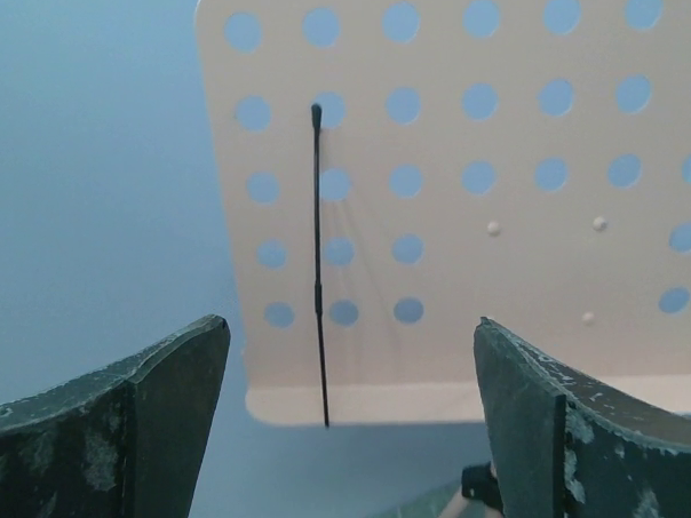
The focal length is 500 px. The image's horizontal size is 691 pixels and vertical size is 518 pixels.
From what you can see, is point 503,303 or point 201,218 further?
point 201,218

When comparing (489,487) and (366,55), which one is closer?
(366,55)

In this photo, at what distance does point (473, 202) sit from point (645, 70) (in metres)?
0.12

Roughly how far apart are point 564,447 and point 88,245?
0.52 metres

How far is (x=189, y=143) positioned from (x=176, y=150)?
0.01 m

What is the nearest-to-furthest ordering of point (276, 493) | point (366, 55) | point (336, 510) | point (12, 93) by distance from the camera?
1. point (366, 55)
2. point (12, 93)
3. point (276, 493)
4. point (336, 510)

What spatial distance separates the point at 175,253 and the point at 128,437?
18.27 inches

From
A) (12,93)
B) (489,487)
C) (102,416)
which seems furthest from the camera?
(12,93)

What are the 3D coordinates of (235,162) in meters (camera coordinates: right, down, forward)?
(-0.066, -0.058, 0.303)

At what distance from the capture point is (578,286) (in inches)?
12.24

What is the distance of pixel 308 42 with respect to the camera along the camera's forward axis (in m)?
0.28

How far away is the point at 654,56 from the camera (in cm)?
26.3

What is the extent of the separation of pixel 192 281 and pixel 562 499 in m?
0.51

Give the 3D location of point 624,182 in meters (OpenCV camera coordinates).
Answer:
(0.167, -0.046, 0.287)

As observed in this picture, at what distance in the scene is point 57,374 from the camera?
524 mm

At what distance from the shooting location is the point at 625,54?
0.26 m

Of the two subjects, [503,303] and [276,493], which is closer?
[503,303]

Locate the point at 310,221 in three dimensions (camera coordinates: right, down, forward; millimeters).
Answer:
(-21, -23, 311)

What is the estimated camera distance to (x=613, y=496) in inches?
2.44

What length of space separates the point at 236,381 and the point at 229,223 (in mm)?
335

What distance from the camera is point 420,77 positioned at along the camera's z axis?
0.909ft

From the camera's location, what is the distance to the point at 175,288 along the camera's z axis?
21.30 inches

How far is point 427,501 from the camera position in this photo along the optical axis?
76.1 centimetres
